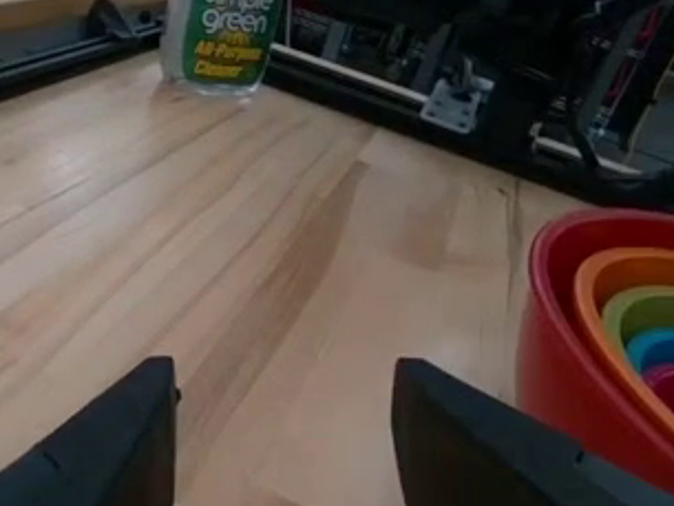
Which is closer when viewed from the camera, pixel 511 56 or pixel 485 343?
pixel 485 343

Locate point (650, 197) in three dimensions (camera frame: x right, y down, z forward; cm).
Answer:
(29.7, -5.2, 73.5)

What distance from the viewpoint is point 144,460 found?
0.074 meters

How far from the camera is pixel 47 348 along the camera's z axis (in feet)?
0.996

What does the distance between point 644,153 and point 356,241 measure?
441.6 cm

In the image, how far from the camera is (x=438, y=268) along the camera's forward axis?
49.9cm

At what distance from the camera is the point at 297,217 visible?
500 mm

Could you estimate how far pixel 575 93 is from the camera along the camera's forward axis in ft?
2.298

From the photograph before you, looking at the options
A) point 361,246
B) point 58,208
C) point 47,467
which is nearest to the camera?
point 47,467

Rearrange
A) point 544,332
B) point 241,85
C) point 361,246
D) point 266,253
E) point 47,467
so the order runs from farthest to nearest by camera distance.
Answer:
point 241,85 > point 361,246 > point 266,253 > point 544,332 > point 47,467

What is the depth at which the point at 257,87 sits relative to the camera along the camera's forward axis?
70.2 cm

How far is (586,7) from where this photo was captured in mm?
651

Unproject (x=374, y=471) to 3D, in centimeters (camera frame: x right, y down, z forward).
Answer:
(1.5, 9.3, 30.7)

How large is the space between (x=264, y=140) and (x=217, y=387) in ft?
1.091

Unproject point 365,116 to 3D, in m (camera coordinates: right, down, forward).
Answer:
(0.027, -0.141, 0.755)

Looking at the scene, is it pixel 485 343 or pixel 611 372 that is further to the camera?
pixel 485 343

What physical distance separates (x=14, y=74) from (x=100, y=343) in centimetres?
30.2

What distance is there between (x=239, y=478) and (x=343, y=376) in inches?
3.73

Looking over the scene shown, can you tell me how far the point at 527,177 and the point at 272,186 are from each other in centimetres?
31.7

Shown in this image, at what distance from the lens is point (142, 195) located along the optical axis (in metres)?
0.455

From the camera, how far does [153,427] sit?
7.9cm

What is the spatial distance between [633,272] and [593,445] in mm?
154

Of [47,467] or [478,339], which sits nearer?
[47,467]
